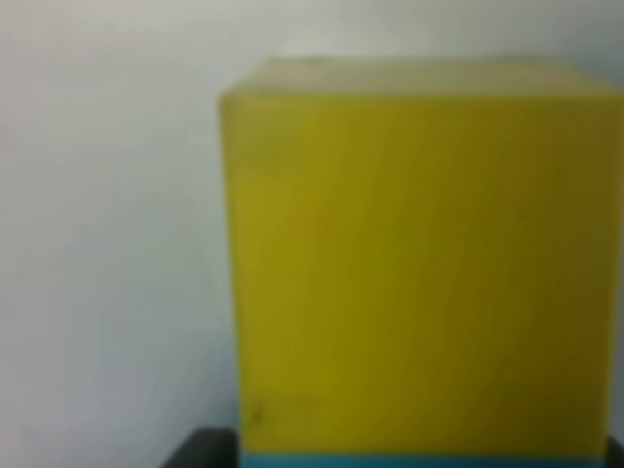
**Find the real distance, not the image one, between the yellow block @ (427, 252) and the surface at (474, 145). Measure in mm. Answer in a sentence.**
The segment joining the yellow block @ (427, 252) and the surface at (474, 145) has a length of 13 millimetres.

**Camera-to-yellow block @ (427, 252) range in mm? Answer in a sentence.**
The camera is separated from the yellow block @ (427, 252) by 87 millimetres.

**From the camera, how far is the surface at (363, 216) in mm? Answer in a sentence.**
The distance from the camera to the surface at (363, 216) comes out to 86 millimetres.

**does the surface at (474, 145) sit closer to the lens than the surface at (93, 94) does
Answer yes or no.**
Yes.

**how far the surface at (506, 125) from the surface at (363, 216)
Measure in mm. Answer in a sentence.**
The 3D distance between the surface at (506, 125) and the surface at (363, 216) comes to 17 millimetres.

